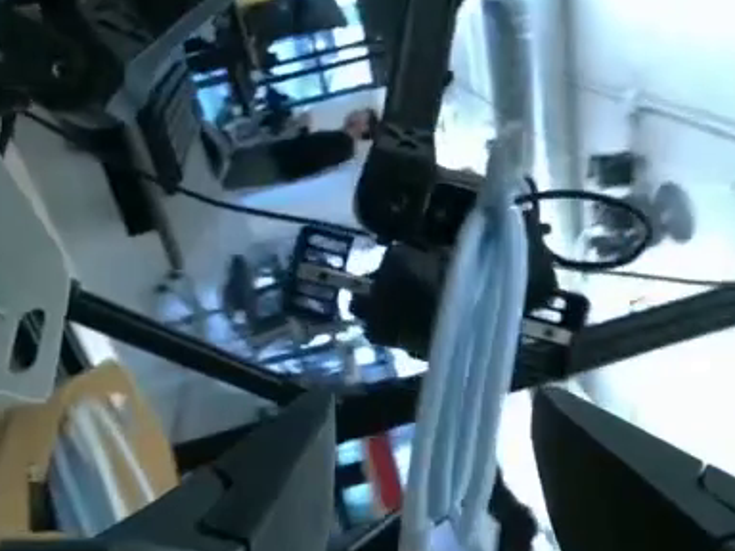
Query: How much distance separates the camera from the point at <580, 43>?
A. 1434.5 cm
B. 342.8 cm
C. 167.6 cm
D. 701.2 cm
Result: B
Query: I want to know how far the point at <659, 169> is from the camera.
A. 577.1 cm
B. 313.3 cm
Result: B
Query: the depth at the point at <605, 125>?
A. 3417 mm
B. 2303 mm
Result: A
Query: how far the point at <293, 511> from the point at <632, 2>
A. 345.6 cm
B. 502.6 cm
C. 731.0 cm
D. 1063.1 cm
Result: A
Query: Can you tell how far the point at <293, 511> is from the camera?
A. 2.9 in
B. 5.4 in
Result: A
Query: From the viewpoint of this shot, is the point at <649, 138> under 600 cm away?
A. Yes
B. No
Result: A
